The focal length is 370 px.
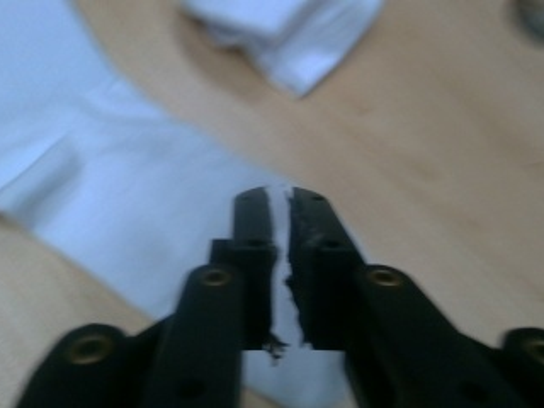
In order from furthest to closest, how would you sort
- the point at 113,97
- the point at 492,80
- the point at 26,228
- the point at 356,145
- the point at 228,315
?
the point at 492,80
the point at 356,145
the point at 113,97
the point at 26,228
the point at 228,315

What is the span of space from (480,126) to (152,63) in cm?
19.0

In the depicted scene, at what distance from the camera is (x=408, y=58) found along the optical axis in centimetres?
23.1

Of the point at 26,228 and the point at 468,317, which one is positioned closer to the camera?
the point at 26,228

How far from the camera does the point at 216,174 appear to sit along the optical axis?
175 mm

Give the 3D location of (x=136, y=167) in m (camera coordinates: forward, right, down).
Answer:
(0.165, -0.062, -0.017)

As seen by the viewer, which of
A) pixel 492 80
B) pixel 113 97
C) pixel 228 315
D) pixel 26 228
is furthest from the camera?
pixel 492 80

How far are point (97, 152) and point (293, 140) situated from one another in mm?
95

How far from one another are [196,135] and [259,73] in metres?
0.05

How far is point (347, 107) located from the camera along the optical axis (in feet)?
0.68

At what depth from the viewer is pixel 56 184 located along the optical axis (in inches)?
5.98

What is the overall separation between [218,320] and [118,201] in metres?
0.12

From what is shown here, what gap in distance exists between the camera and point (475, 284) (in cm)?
19.1

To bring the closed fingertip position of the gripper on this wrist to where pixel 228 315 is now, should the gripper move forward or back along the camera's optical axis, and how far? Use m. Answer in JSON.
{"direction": "back", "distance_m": 0.051}

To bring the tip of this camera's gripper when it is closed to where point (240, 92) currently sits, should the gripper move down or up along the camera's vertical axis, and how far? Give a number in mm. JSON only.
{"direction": "up", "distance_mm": 65}

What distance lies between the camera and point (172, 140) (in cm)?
17.5

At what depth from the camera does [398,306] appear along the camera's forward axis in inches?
2.56

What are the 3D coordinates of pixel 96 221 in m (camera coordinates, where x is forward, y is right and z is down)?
(0.153, -0.076, 0.008)

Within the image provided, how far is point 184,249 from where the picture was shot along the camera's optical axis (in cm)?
16.0

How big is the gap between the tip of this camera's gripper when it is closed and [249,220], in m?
0.02

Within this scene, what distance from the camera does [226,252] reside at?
78 millimetres

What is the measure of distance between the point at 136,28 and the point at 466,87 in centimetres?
19.6

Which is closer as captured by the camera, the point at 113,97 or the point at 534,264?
the point at 113,97

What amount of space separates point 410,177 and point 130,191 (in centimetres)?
14.3

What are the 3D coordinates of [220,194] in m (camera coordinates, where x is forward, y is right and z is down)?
(0.172, -0.025, -0.004)

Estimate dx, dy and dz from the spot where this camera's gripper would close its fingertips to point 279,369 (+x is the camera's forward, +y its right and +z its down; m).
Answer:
(0.033, 0.004, 0.059)

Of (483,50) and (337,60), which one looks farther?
(483,50)
